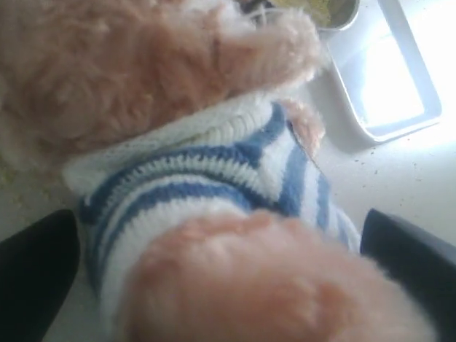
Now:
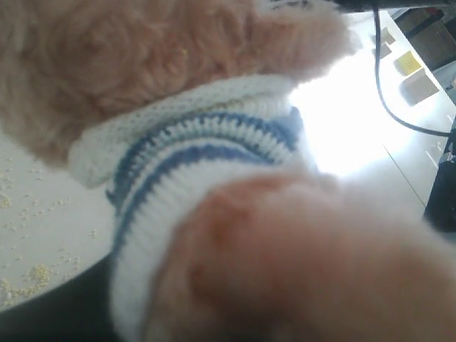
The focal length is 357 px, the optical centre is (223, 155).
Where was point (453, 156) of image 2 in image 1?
out of view
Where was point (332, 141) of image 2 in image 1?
out of view
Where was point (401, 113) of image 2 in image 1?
out of view
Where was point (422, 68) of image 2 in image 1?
out of view
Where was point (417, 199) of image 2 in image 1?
out of view
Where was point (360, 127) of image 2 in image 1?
out of view
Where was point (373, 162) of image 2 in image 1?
out of view
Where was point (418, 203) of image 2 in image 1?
out of view
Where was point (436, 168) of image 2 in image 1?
out of view
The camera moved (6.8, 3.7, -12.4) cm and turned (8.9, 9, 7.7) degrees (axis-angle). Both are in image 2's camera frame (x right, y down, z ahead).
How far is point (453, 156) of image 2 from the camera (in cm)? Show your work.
In image 1: out of view, so can't triangulate
Depth by eye ≈ 109.6 cm
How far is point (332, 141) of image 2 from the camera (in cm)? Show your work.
In image 1: out of view, so can't triangulate
Depth by eye ≈ 67.3 cm
